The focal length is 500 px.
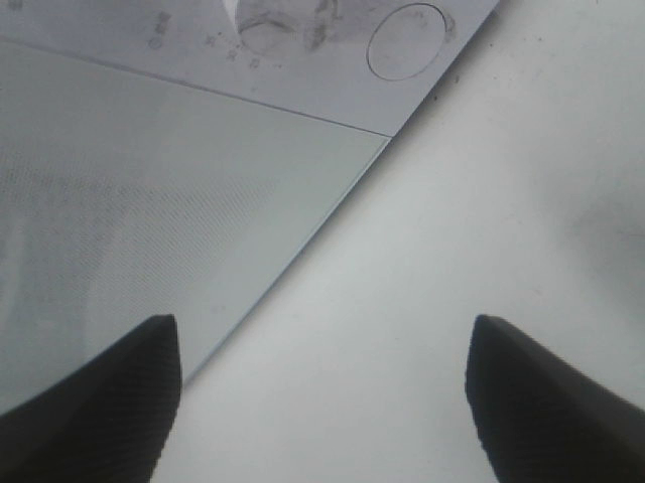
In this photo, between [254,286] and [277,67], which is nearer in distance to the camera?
[277,67]

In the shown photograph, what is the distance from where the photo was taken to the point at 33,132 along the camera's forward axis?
19.1 cm

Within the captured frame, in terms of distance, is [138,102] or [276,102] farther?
[276,102]

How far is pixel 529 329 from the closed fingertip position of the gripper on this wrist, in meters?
0.122

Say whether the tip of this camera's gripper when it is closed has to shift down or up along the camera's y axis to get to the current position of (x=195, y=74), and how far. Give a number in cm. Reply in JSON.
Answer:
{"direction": "up", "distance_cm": 8.8}

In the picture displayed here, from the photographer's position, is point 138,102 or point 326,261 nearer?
point 138,102

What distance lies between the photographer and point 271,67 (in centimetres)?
20.0

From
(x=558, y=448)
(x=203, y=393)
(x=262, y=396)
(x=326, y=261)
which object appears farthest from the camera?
(x=203, y=393)

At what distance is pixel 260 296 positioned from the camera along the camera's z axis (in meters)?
0.347

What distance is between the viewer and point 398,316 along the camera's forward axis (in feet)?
0.882

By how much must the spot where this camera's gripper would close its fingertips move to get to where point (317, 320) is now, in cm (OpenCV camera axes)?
(-0.3, 3.2, 20.5)

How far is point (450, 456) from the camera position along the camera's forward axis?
232 millimetres

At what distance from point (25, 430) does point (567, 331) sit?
18.4 cm

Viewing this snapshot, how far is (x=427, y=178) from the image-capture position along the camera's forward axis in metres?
0.261

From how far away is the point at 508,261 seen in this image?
219 millimetres

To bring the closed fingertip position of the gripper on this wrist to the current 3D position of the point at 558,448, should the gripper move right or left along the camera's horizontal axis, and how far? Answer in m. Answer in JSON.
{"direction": "right", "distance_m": 0.038}

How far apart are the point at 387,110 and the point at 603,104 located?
0.090 metres

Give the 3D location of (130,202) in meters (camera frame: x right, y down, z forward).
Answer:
(-0.090, -0.009, 0.236)

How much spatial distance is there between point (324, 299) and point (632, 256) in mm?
184

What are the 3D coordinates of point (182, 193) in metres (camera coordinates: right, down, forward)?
(-0.067, -0.014, 0.243)

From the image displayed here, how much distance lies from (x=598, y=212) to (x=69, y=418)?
0.604 ft

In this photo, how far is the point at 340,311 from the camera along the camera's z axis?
1.014ft

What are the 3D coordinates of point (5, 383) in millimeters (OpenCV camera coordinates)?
(-205, 105, 329)

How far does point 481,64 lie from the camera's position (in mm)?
240

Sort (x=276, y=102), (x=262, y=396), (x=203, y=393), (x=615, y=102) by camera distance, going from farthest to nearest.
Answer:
1. (x=203, y=393)
2. (x=262, y=396)
3. (x=276, y=102)
4. (x=615, y=102)

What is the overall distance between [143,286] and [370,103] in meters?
0.167

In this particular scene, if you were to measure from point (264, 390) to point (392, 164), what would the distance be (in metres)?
0.195
